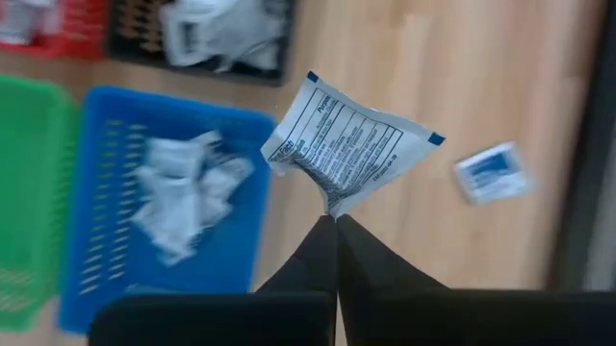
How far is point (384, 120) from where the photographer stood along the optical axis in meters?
0.101

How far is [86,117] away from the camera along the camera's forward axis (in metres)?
0.182

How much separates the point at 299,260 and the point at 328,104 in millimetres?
54

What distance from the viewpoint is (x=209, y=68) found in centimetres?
22.4

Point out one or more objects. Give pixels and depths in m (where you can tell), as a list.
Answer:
- blue mesh tray (105, 220)
- squarish white blue-printed packet (345, 142): 0.103 m

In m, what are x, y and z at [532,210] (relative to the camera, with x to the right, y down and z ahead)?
(0.188, 0.030, 0.258)

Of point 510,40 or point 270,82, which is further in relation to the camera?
point 510,40

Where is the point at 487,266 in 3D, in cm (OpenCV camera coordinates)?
(15.3, 7.8, 26.3)

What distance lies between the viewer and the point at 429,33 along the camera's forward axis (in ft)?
0.796

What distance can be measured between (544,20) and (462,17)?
0.066 m

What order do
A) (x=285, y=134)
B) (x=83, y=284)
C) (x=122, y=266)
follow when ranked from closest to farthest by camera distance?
(x=285, y=134) → (x=83, y=284) → (x=122, y=266)

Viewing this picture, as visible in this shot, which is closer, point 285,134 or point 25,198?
point 285,134

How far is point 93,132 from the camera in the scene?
0.185 metres

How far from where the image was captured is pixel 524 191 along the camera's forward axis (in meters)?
0.255

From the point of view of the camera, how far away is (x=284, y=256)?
25.0 centimetres

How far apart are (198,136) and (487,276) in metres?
0.262

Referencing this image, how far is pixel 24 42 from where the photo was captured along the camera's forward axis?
0.225m
